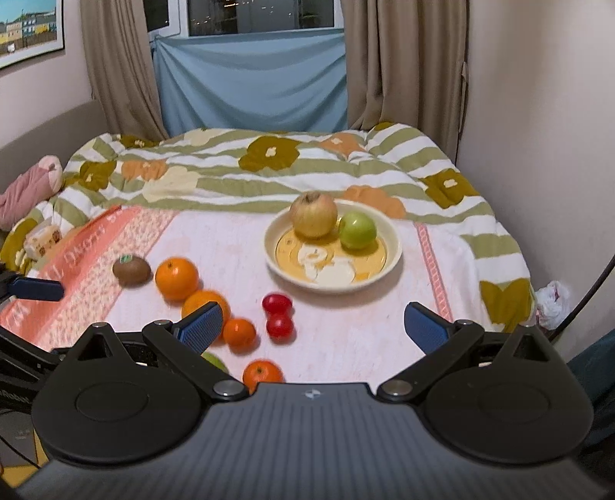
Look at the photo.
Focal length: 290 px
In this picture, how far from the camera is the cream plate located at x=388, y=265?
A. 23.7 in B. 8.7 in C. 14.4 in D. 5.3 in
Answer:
C
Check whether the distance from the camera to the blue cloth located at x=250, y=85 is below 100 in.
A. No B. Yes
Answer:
B
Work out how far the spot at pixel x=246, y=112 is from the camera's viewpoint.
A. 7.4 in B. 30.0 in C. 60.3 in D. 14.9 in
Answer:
C
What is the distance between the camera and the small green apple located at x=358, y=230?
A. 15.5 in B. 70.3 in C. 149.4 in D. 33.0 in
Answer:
A
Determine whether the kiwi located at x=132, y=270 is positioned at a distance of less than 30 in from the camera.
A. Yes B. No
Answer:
A
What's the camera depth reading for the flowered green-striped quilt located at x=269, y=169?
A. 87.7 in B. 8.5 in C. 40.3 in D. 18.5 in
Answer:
C
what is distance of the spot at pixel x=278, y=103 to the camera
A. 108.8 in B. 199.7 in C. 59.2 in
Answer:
C
